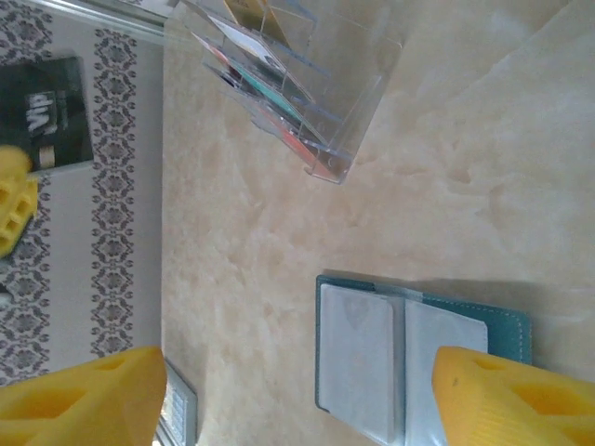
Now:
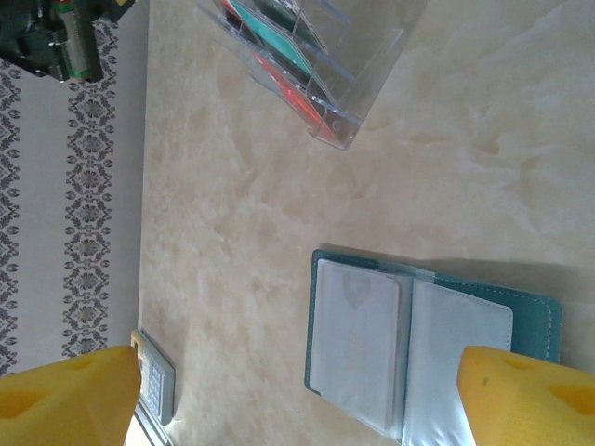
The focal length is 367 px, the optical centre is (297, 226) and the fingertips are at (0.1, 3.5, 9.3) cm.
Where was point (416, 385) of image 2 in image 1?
[413, 399]
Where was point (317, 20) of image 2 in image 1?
[302, 77]
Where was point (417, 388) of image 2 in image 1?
[415, 402]
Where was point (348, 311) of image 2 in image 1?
[349, 332]
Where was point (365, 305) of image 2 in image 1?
[364, 325]
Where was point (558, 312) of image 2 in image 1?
[527, 325]
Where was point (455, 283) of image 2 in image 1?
[440, 302]
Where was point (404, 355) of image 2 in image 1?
[401, 371]
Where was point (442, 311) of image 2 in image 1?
[431, 328]
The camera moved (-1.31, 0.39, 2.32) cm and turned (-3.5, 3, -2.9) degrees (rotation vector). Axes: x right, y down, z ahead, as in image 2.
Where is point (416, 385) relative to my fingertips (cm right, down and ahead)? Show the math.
In image 1: (413, 399)
Lens distortion: small
Without the rotation = (413, 399) rotated by (3.5, -3, 2.9) degrees = (382, 375)
Parallax in x = 382 - 416 = -34 px
Pixels from centre = 382 - 297 = 85 px
Depth = (focal length * move right - pixels from centre * move ahead) / parallax = (367 * (-1.31) - 85 * 2.32) / (-34) = (-480.77 - 197.2) / (-34) = -677.97 / (-34) = 19.9 cm
Right of the camera = (x - centre x) * depth / focal length = (416 - 297) * 19.9 / 367 = 6.5 cm
Down from the camera = (y - centre y) * depth / focal length = (385 - 226) * 19.9 / 367 = 8.6 cm
Offset = (right, down, depth) - fingertips = (6.5, 8.6, 19.9) - (0.1, 3.5, 9.3) = (6.4, 5.1, 10.6) cm
Would the fingertips close on that exact spot? no
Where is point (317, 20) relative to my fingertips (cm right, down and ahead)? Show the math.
In image 1: (302, 77)
Lens distortion: small
Without the rotation = (302, 77) rotated by (3.5, -3, 2.9) degrees = (291, 50)
Parallax in y = 50 - 20 = 30 px
Pixels from centre = 50 - 226 = -176 px
Depth = (focal length * move down - pixels from centre * move ahead) / parallax = (367 * 0.39 - (-176) * 2.32) / 30 = (143.13 - (-408.32)) / 30 = 551.45 / 30 = 18.4 cm
Right of the camera = (x - centre x) * depth / focal length = (317 - 297) * 18.4 / 367 = 1.0 cm
Down from the camera = (y - centre y) * depth / focal length = (20 - 226) * 18.4 / 367 = -10.3 cm
Offset = (right, down, depth) - fingertips = (1.0, -10.3, 18.4) - (0.1, 3.5, 9.3) = (0.9, -13.8, 9.1) cm
Would the fingertips close on that exact spot? no
